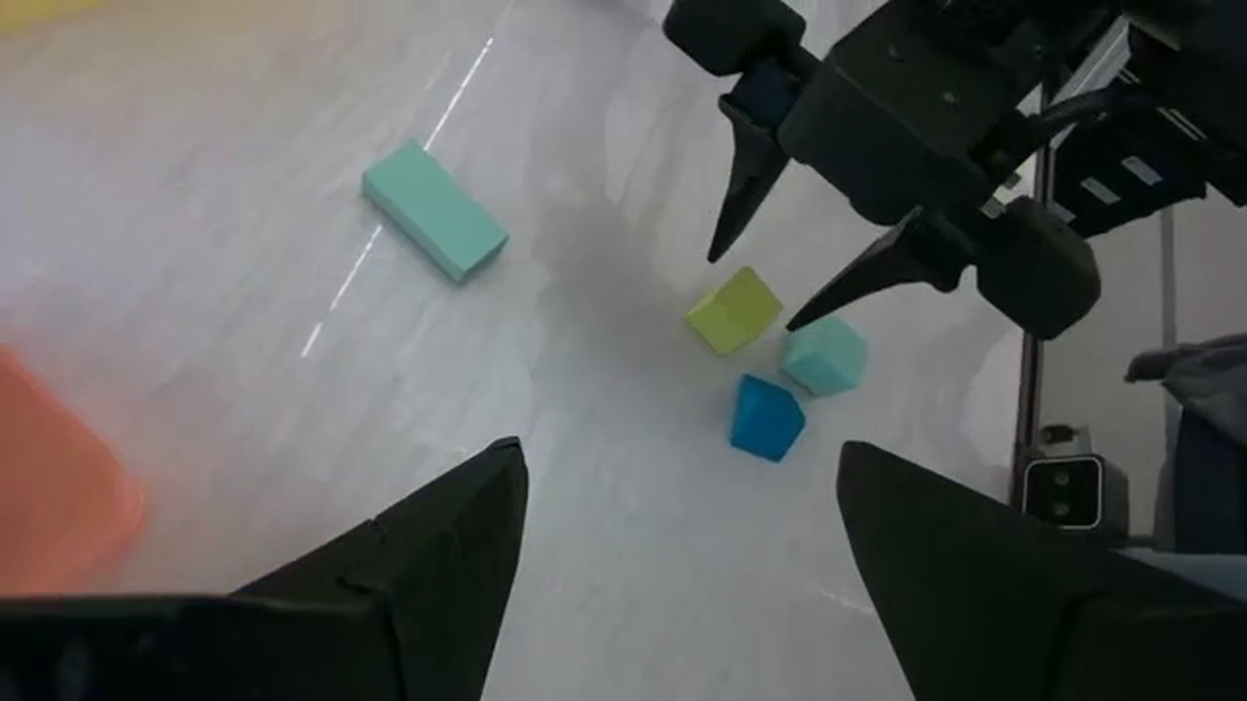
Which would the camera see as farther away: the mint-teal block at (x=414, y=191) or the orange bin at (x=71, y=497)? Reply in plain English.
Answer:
I think the mint-teal block.
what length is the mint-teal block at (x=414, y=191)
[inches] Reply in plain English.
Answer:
Roughly 2.4 inches.
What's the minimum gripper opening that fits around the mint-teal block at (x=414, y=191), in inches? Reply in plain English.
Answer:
1.1 inches wide.
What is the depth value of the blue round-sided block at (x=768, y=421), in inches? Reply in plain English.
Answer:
12.2 inches.
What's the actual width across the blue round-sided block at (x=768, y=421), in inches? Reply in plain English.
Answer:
I'd estimate 1.4 inches.
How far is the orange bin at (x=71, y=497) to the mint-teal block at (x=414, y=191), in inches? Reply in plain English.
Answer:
Best guess: 6.4 inches.
